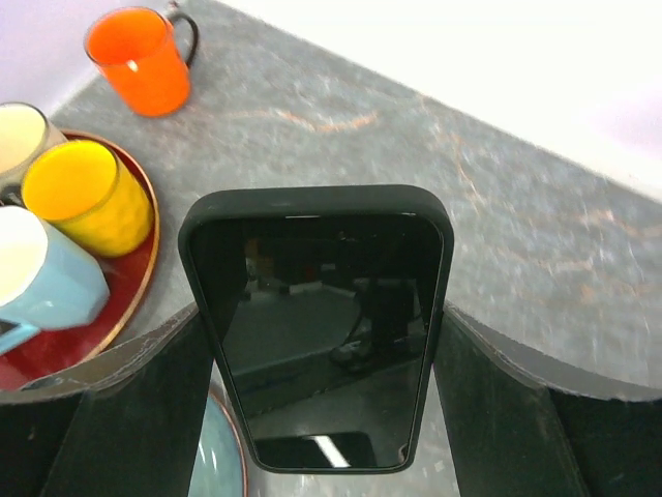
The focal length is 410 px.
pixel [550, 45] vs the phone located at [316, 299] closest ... phone located at [316, 299]
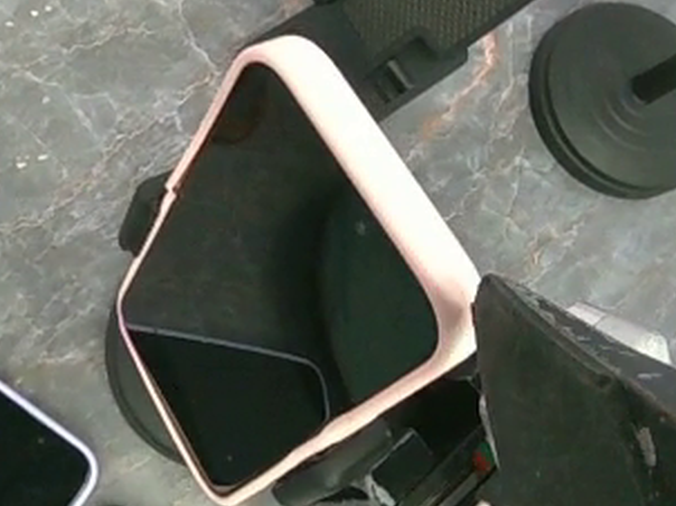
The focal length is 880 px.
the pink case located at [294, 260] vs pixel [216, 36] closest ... pink case located at [294, 260]
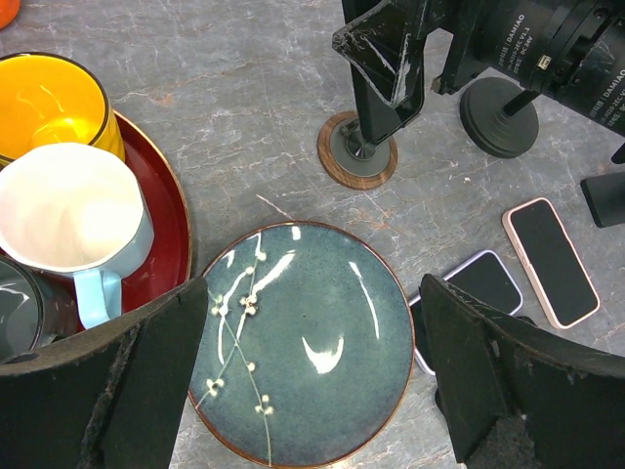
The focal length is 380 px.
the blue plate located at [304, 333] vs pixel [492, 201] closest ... blue plate located at [304, 333]
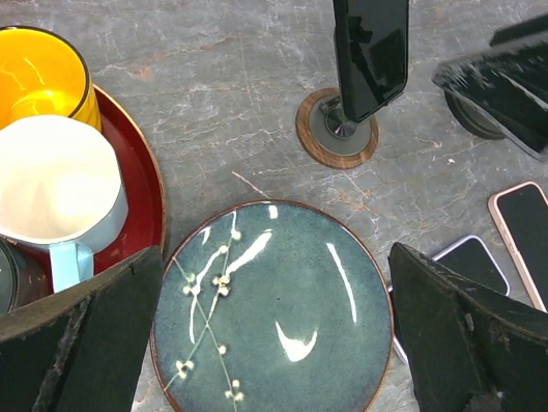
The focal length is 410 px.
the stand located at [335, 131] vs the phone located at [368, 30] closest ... phone
